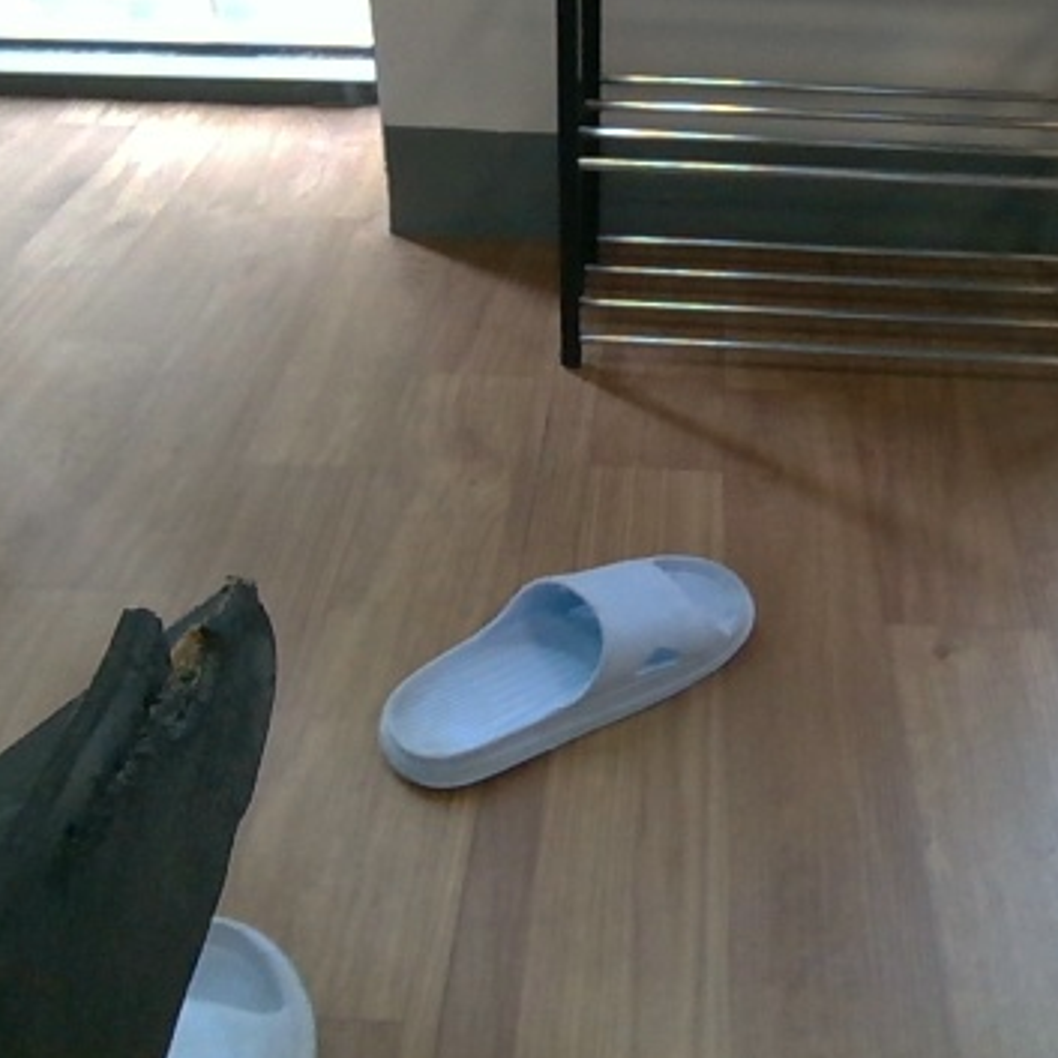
Tell me the width of the pale blue slide near [591, 645] in the real world. Measure in millimeters. No need to be exact. Return JSON. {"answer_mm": 100}
Estimate the actual length of the pale blue slide near [591, 645]. Measure in millimeters. No need to be exact. Return JSON. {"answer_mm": 243}
How far away from the viewer does the pale blue slide near [591, 645] sit (millimeters)? No need to be exact. Return JSON. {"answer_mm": 744}
